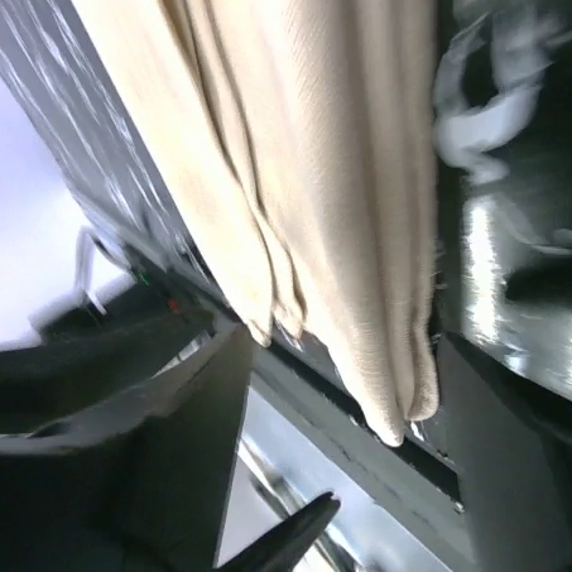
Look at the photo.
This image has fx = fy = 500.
The Euclidean distance from the gripper fingertips to the large plain beige woven napkin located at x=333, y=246 is 1 in.
